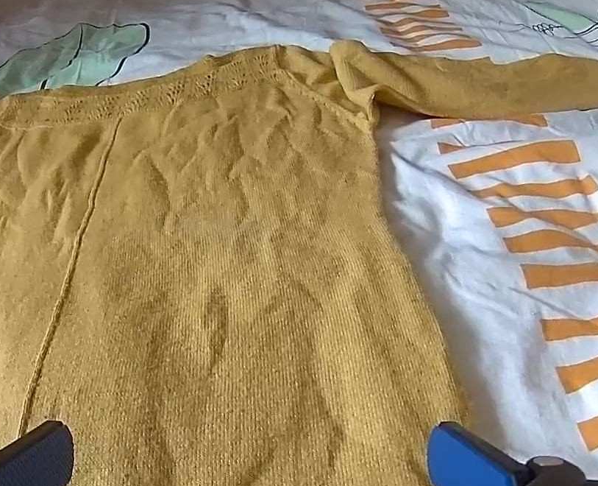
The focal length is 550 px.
I'd like the distance from the camera to the white duvet at (x=504, y=230). In cm, please. Number only.
Answer: 29.7
distance from camera to the spot at (x=589, y=394)? In cm, please. Number only.
Answer: 21.1
Can you tell me which is farther away, the spot at (x=221, y=124) or the spot at (x=556, y=415)?
Answer: spot at (x=221, y=124)
Along the viewing direction, how far away is the spot at (x=365, y=347)? In cm, please. Number only.
Answer: 23.3
Looking at this photo, would you say the spot at (x=223, y=358) is nearer to the camera than the spot at (x=522, y=73)?
Answer: yes
Estimate depth: the spot at (x=15, y=121). In cm, please. Number only.
Answer: 44.7
